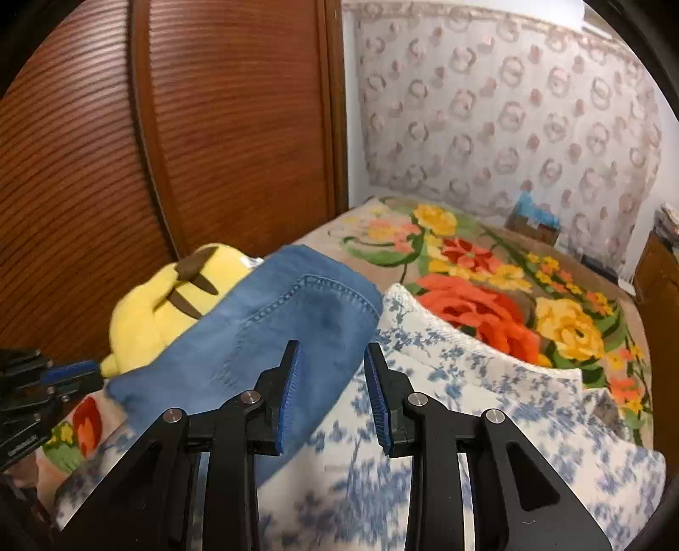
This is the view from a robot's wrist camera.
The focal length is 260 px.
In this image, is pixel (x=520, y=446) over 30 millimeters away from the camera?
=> Yep.
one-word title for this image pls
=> Bedroom
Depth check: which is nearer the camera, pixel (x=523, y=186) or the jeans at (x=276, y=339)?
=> jeans at (x=276, y=339)
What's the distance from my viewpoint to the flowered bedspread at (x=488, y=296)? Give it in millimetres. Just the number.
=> 694
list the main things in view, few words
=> Gripper jaws, denim item, yellow plush, floral fabrics, curtain, wooden doors
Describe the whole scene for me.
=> A black gripper with blue pads reaches toward a bed covered in floral fabrics, with a piece of blue denim and a yellow plush toy on top. Brown ribbed wooden doors stand on the left. A pale patterned curtain hangs over the window at the back.
